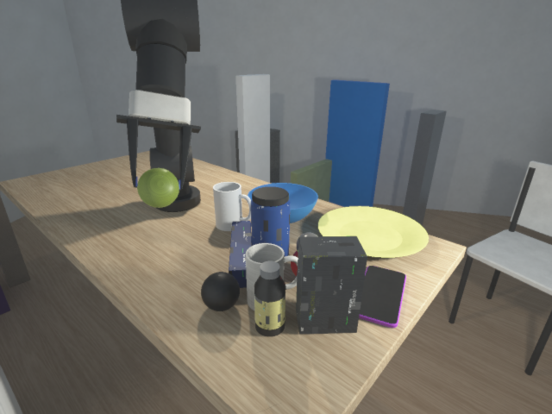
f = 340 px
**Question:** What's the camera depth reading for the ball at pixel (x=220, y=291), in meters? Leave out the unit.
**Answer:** 0.552

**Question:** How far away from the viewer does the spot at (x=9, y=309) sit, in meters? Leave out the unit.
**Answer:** 1.894

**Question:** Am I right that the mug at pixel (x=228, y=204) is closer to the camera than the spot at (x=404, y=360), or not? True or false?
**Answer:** True.

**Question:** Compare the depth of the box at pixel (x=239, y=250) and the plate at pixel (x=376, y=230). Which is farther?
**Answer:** plate

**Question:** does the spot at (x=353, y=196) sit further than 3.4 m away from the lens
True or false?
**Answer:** False.

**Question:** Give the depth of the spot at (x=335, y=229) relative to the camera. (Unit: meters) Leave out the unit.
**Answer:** 0.846

